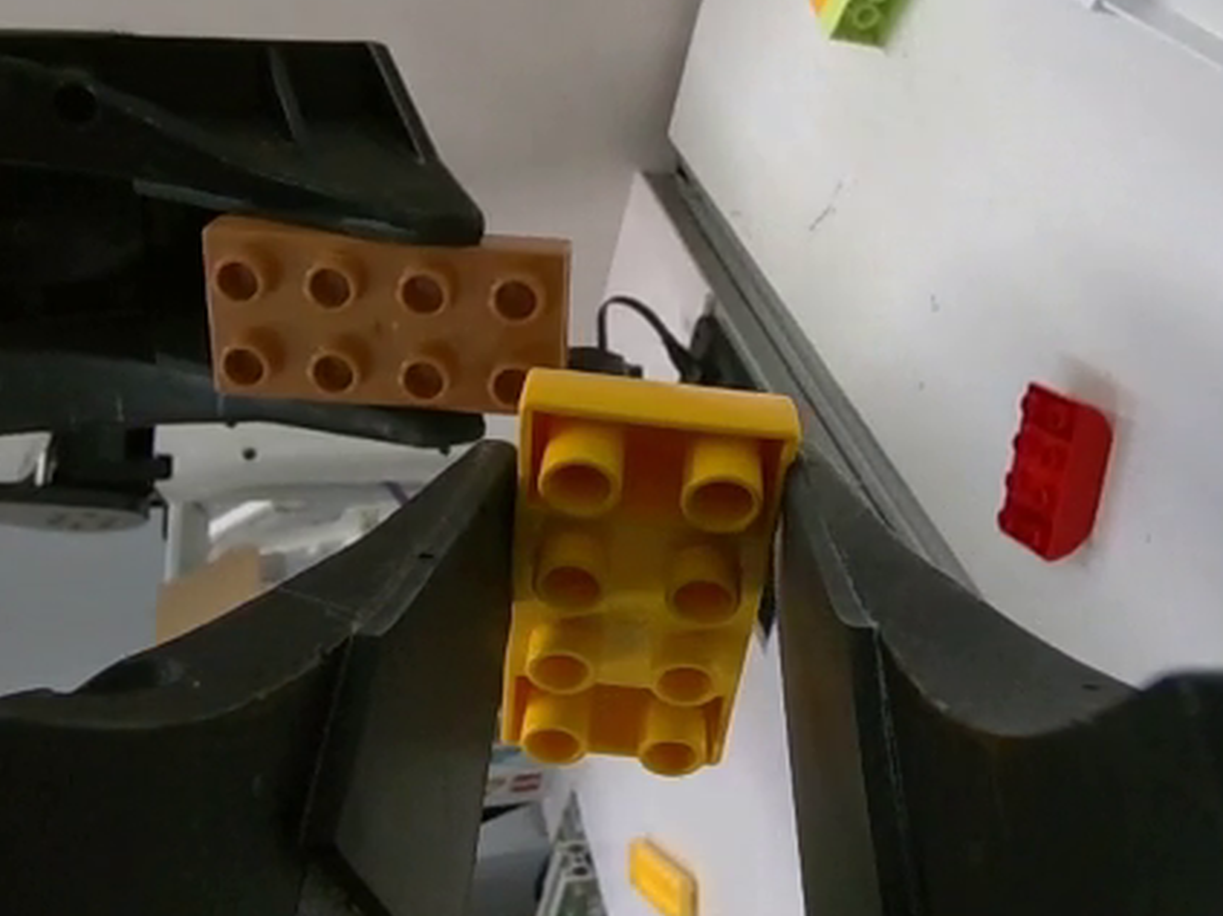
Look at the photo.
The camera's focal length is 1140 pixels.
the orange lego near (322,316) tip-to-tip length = 6.4cm
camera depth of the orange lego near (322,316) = 20.1cm
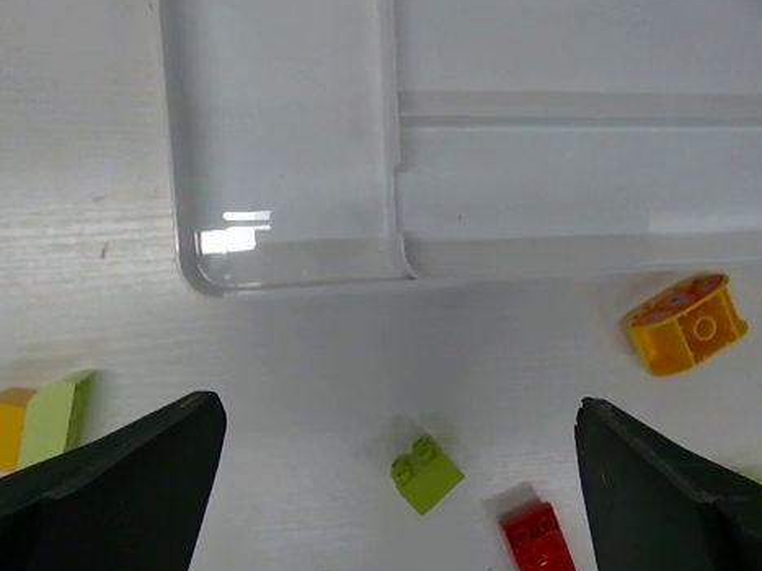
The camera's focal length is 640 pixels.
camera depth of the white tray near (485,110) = 34.2cm
